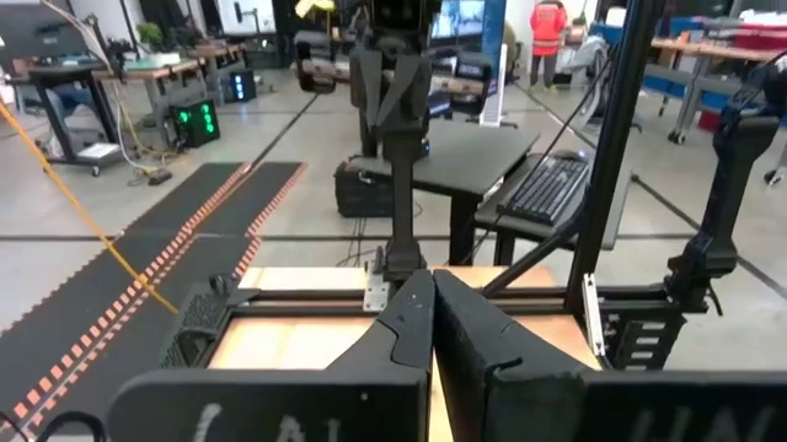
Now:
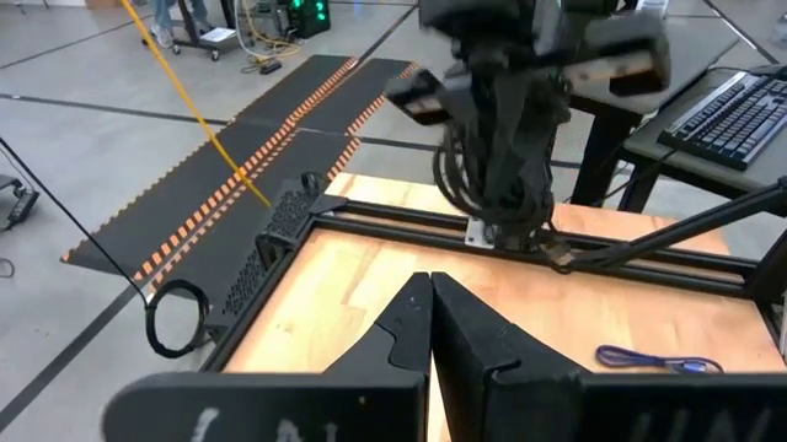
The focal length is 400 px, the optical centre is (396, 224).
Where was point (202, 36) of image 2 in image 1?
[79, 152]
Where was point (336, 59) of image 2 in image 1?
[228, 165]
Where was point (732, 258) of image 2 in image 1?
[554, 288]
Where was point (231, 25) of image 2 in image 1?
[114, 140]
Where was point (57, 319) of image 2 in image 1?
out of view
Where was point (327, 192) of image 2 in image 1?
[241, 285]
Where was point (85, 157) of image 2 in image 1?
out of view
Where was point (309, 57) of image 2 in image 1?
[200, 165]
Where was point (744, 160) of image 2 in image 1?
[551, 218]
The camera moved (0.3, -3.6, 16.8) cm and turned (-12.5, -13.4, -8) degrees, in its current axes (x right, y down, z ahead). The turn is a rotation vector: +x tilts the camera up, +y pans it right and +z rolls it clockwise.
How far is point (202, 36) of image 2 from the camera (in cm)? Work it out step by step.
In image 1: (79, 152)
Lens distortion: small
Without the rotation = (79, 152) rotated by (12.5, 13.4, 8) degrees = (211, 38)
Parallax in x = 211 - 202 = 9 px, too small to triangulate
Depth by eye: about 411.7 cm
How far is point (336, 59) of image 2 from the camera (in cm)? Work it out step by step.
In image 1: (228, 165)
Lens distortion: small
Without the rotation = (228, 165) rotated by (12.5, 13.4, 8) degrees = (339, 62)
Parallax in x = 339 - 336 = 3 px, too small to triangulate
Depth by eye: about 386.6 cm
